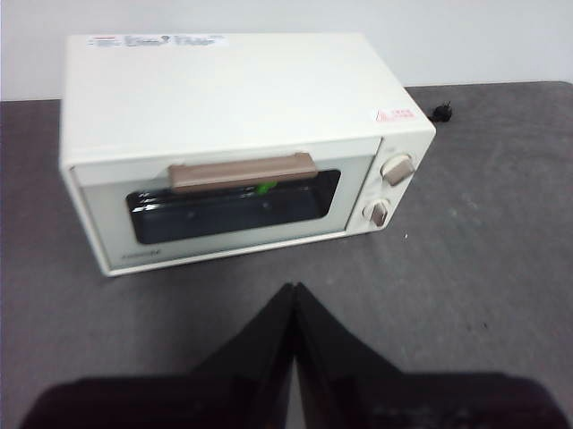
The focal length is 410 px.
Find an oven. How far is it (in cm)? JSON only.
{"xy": [225, 89], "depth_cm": 41.5}
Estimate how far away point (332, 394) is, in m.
0.070
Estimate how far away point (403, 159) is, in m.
0.445
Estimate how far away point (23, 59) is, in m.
0.628
